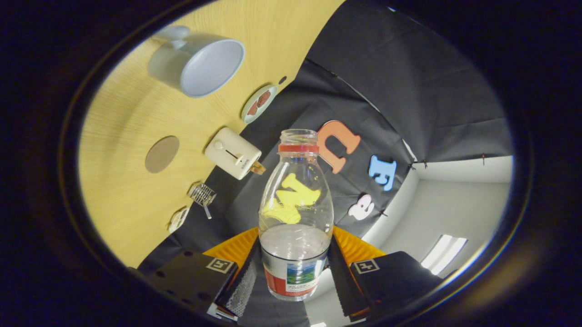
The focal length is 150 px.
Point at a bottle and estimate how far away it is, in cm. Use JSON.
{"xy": [296, 209], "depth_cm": 9.9}
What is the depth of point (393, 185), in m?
1.168
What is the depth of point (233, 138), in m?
0.447
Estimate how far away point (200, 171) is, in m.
0.523
